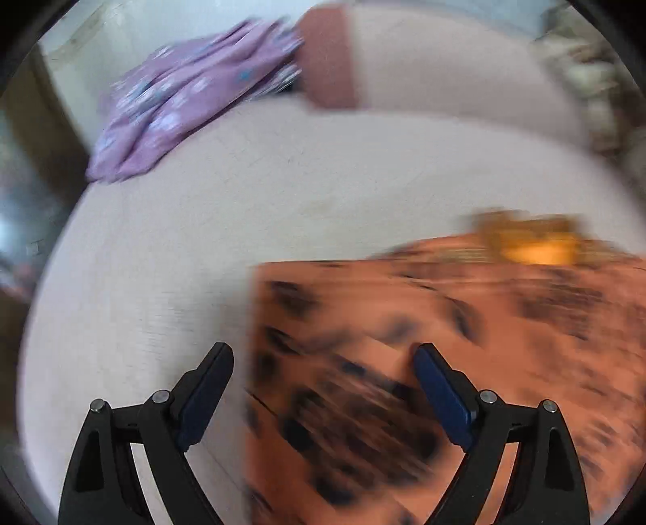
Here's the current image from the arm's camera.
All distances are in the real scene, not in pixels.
The vector from pixel (490,136) to pixel (398,421) has a length of 38.2 cm.
The camera sees pixel (116,256) at a depth of 21.1 cm.
Measured from the camera, pixel (203,159) is 27.2 cm away.
By my estimate, pixel (490,136) is 25.9 cm from the camera.
